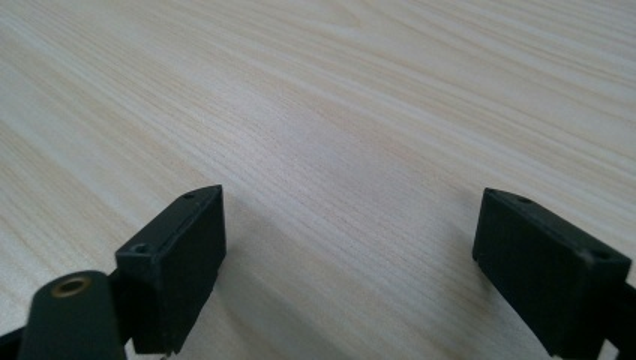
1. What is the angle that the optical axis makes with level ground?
About 61°.
